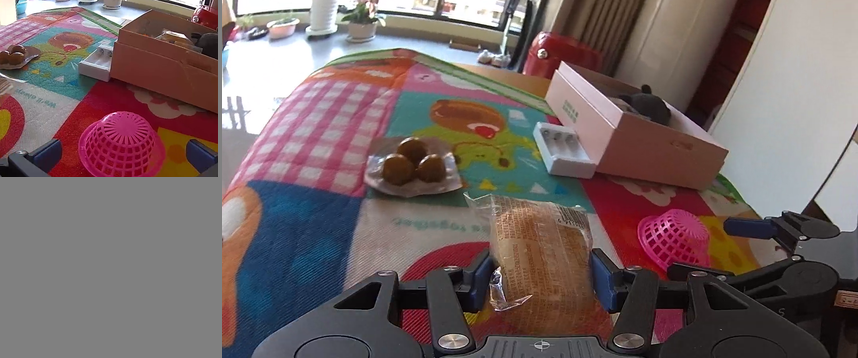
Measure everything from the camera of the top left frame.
Input: depth of the spot at (x=116, y=109)
Report lengths in centimetres.
Output: roughly 22.2 cm
Input: In the actual world, the white tray near (x=95, y=66) is how far from the open cardboard box near (x=184, y=76)? Report lengths in centimetres.
Output: roughly 11.8 cm
Input: In this picture, how far from the camera is the white tray near (x=95, y=66)? Report lengths in centimetres.
Output: roughly 25.8 cm
Input: Do you think the spot at (x=130, y=40) or the spot at (x=172, y=24) is closer to the camera?
Output: the spot at (x=130, y=40)
Input: Next: the open cardboard box near (x=184, y=76) or the spot at (x=203, y=152), which is closer to the camera?
Output: the spot at (x=203, y=152)
Input: From where this photo was taken, how far away is the spot at (x=45, y=14)? Report lengths in centimetres.
Output: roughly 49.7 cm
Input: Estimate the camera's range to the spot at (x=214, y=66). Report lengths in centimetres.
Output: roughly 19.4 cm
Input: Please tell me the depth of the spot at (x=211, y=105) as seen from the camera. Report lengths in centimetres.
Output: roughly 21.7 cm
